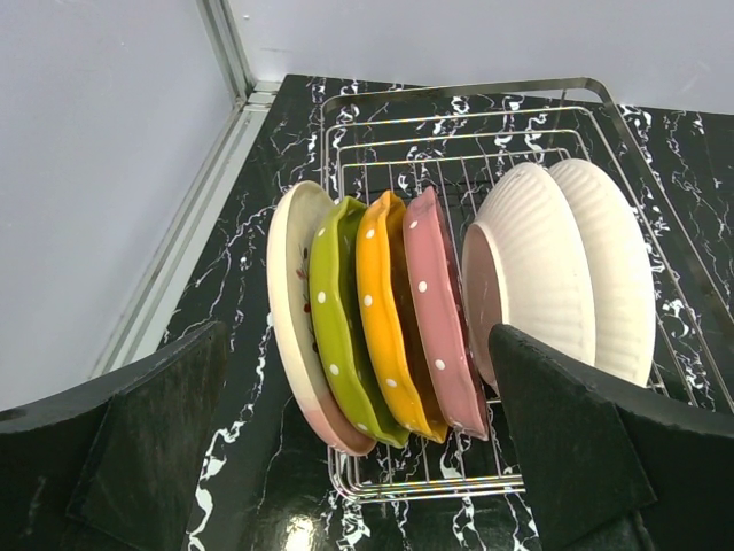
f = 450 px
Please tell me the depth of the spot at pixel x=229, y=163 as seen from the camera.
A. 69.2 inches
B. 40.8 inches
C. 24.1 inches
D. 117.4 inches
C
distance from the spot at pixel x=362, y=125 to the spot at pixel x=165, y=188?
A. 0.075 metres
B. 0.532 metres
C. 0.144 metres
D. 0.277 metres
D
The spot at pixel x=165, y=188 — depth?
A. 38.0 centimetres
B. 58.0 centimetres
B
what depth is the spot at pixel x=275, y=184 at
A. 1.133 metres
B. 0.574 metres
B
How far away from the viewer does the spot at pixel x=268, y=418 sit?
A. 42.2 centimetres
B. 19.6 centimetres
A
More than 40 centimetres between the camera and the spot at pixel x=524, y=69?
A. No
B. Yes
B
